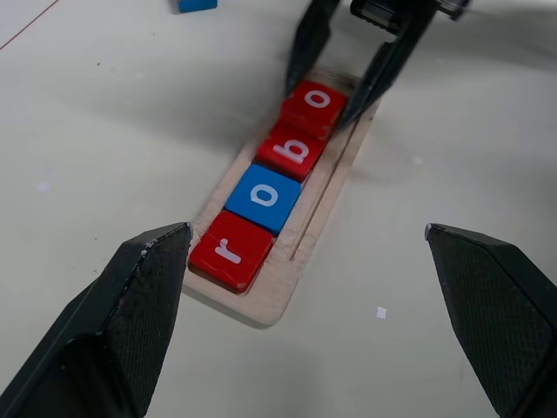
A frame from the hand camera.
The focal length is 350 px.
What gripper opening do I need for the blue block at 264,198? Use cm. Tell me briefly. A grasp on the blue block at 264,198 requires a jaw opening of about 3.1 centimeters.
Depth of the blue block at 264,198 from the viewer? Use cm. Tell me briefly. Measured from the camera, the blue block at 264,198 is 17.5 centimeters away.
